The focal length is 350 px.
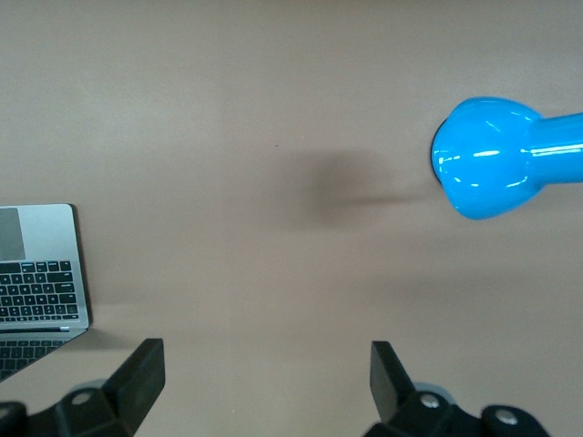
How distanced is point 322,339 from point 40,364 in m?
0.489

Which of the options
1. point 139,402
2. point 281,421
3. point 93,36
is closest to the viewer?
point 139,402

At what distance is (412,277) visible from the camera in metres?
0.582

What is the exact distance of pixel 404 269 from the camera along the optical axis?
1.901ft

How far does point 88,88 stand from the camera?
20.78 inches

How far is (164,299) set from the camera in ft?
1.917

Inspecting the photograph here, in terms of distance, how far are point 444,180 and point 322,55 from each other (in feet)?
0.955

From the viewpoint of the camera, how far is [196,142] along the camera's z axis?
0.543 m

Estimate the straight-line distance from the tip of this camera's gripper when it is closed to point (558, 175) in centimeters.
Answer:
26.2

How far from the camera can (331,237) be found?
1.868ft

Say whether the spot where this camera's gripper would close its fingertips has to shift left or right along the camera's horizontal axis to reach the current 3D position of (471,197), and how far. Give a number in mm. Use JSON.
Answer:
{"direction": "right", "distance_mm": 178}

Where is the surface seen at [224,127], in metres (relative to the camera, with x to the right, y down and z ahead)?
(-0.106, -0.141, 0.539)

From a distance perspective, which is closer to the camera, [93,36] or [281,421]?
[93,36]

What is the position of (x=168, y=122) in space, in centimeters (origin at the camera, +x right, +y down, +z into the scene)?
(-19.2, -14.9, 53.7)

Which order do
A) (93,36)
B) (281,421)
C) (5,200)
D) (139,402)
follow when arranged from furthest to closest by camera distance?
(281,421) → (5,200) → (93,36) → (139,402)

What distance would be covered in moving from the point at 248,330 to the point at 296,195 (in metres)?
0.242

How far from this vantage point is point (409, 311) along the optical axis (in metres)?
0.592

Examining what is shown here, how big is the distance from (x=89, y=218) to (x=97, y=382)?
292 mm

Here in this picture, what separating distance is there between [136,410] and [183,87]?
0.497 m

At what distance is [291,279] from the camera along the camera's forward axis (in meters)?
0.580

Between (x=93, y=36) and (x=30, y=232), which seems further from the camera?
(x=30, y=232)

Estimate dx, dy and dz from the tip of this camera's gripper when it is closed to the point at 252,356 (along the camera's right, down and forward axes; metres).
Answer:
(-0.059, 0.174, 0.439)

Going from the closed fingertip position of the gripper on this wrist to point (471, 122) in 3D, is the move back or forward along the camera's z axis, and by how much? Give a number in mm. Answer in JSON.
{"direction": "forward", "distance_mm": 162}

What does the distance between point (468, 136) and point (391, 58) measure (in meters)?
0.258

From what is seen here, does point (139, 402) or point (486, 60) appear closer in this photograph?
point (139, 402)

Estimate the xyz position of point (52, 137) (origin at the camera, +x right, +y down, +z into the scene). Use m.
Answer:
(-0.373, -0.128, 0.539)

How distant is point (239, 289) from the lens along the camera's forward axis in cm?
58.3
